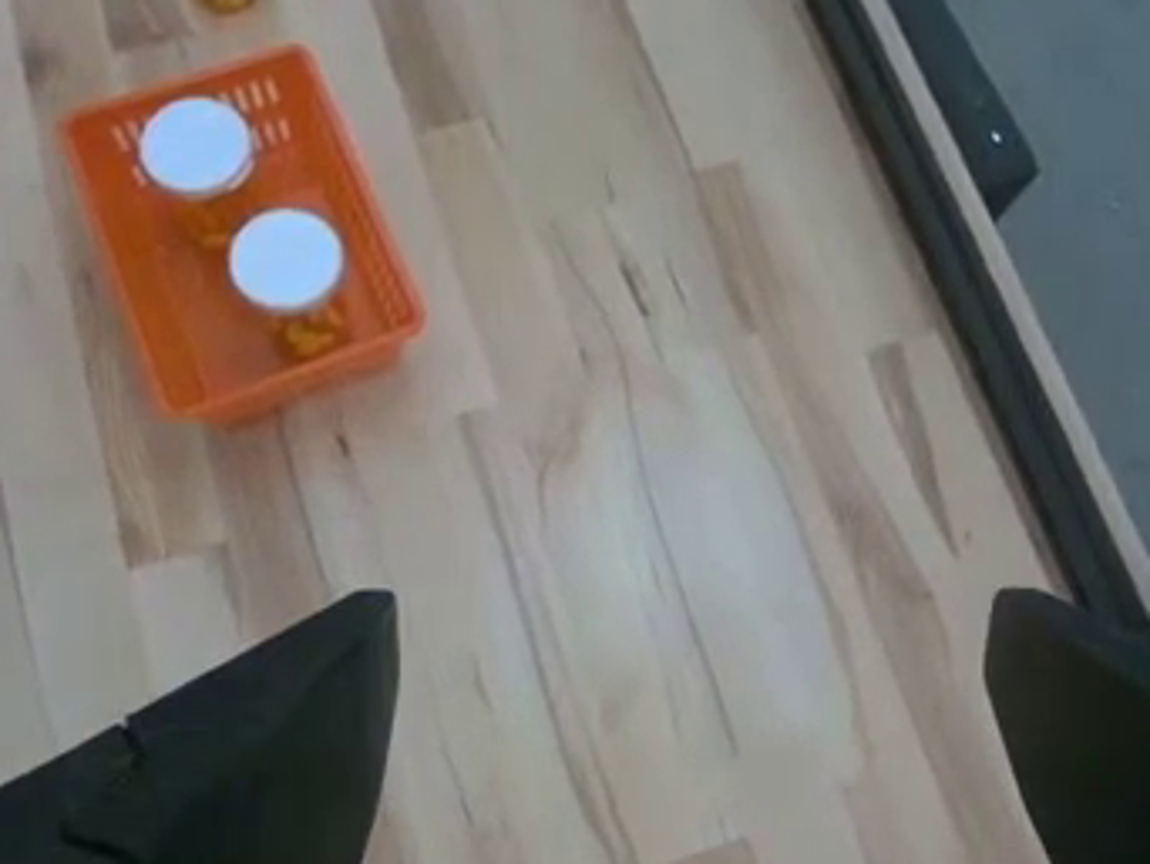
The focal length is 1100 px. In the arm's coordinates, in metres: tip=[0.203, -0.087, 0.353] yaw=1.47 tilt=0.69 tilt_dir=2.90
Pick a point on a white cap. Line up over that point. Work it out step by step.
White cap: at (287, 250)
Where the gripper would land: (519, 768)
Offset right in the picture: about -0.102 m
Offset up in the picture: about 0.199 m
Picture right, in the arm's axes = (cos(yaw), sin(yaw)) = (cos(1.47), sin(1.47)) = (0.101, 0.995)
Picture up, in the arm's axes = (-sin(yaw), cos(yaw)) = (-0.995, 0.101)
Move = offset right * picture right + offset up * picture up = -0.102 * (0.101, 0.995) + 0.199 * (-0.995, 0.101) = (-0.208, -0.081) m
New position = tip + move = (0.203, -0.087) + (-0.208, -0.081) = (-0.005, -0.168) m
Distance to move = sqrt((-0.208)^2 + (-0.081)^2) = 0.223 m
Lined up already (within 0.02 m)? 0.223 >= 0.02, so no
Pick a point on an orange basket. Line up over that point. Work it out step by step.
Orange basket: at (203, 364)
Where the gripper would land: (519, 768)
Offset right in the picture: about -0.147 m
Offset up in the picture: about 0.176 m
Picture right, in the arm's axes = (cos(yaw), sin(yaw)) = (cos(1.47), sin(1.47)) = (0.101, 0.995)
Picture up, in the arm's axes = (-sin(yaw), cos(yaw)) = (-0.995, 0.101)
Move = offset right * picture right + offset up * picture up = -0.147 * (0.101, 0.995) + 0.176 * (-0.995, 0.101) = (-0.190, -0.128) m
New position = tip + move = (0.203, -0.087) + (-0.190, -0.128) = (0.013, -0.215) m
Distance to move = sqrt((-0.190)^2 + (-0.128)^2) = 0.229 m
Lined up already (within 0.02 m)? 0.229 >= 0.02, so no
